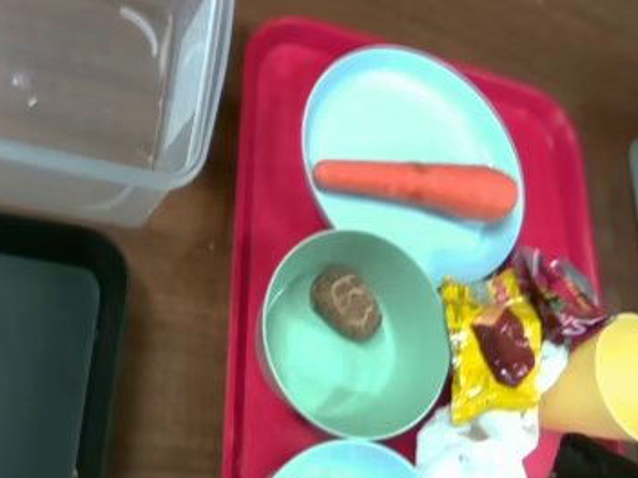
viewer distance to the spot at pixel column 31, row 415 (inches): 11.2
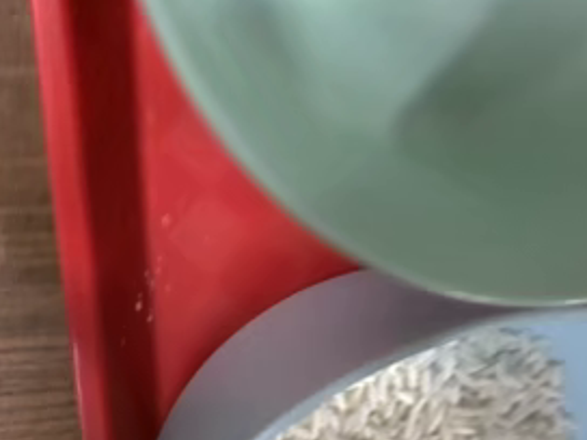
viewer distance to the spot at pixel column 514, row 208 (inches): 4.3
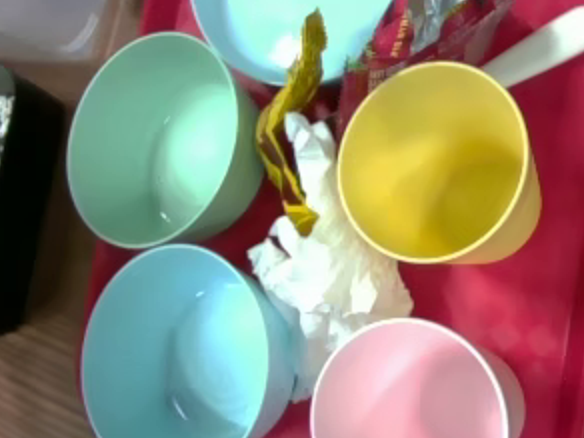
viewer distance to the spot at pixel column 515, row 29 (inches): 12.5
